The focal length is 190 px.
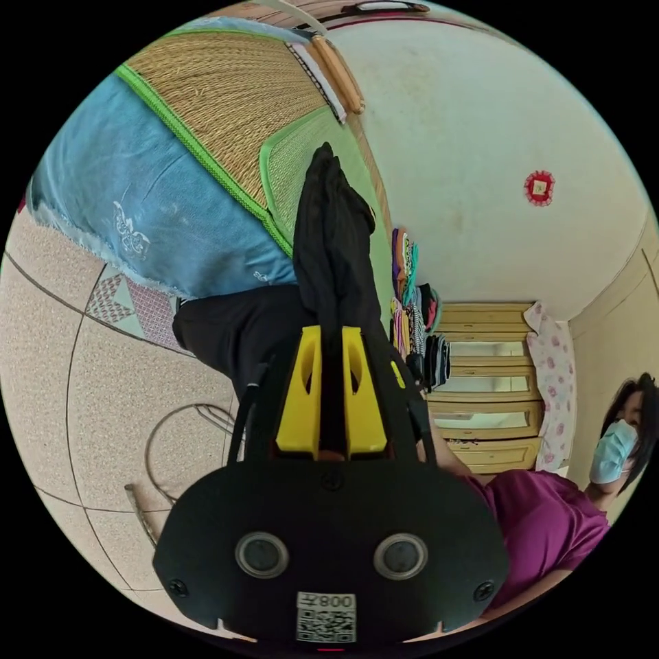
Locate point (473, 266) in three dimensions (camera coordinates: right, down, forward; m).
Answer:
(1.907, -0.949, 2.113)

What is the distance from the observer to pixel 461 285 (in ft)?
8.348

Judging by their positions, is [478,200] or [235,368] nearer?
[235,368]

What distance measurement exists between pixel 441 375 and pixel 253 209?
250.5 cm

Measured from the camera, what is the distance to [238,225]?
0.875 ft

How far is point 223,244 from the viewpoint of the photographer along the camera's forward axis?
0.940 feet

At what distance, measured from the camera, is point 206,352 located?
1.488 feet

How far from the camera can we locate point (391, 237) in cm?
184.8

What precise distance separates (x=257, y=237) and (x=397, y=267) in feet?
5.631

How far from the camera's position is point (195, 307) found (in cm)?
55.6

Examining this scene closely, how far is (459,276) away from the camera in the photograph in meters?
2.396

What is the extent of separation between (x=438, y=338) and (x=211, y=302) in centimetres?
254.7

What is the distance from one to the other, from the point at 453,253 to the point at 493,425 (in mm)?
2573

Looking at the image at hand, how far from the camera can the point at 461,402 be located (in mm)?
2503

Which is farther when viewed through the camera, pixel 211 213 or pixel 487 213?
pixel 487 213

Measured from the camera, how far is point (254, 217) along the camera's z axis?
0.269 m

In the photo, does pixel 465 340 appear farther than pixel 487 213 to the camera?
Yes

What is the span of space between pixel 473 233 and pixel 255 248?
7.910 feet

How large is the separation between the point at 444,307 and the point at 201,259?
3500 millimetres

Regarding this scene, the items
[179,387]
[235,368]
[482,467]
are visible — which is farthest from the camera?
[482,467]

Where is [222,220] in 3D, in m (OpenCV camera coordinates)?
(-0.176, -0.184, 0.247)

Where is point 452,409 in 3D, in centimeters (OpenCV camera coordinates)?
(186.1, 114.0, 253.4)

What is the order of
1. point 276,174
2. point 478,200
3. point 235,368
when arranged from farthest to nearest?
point 478,200 > point 235,368 > point 276,174
